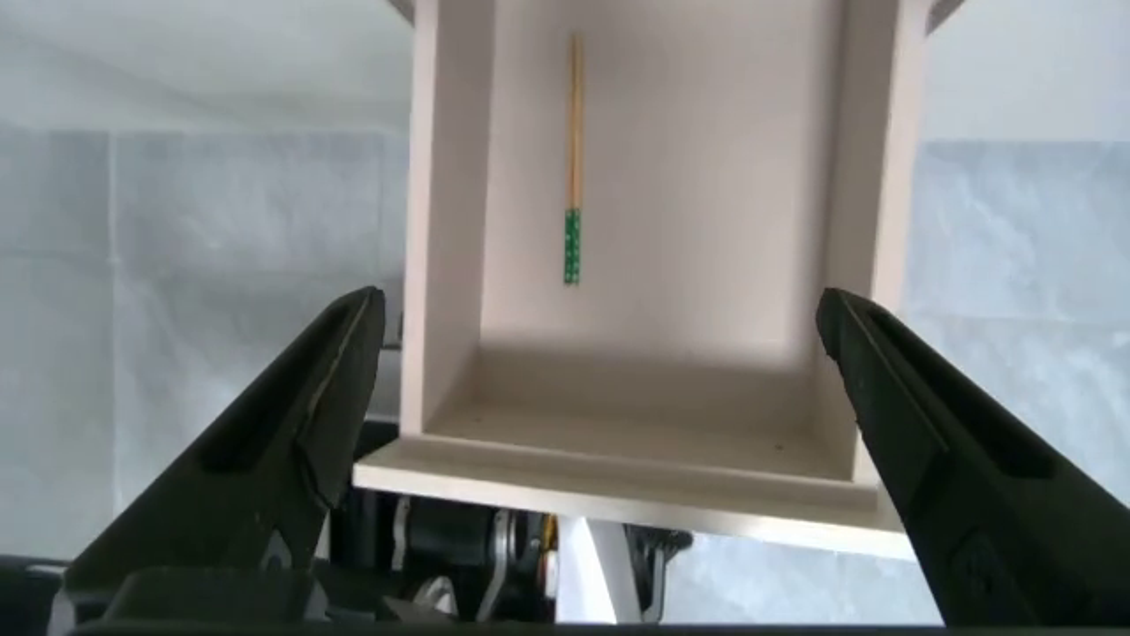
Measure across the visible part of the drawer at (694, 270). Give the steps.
Physical span ≈ 36.0 cm
Endpoints: (408, 261), (900, 277)
Span in the image = √((900 − 408)² + (277 − 261)²) = 492 px
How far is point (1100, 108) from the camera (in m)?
0.565
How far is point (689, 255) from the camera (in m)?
0.547
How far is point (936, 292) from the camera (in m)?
0.792
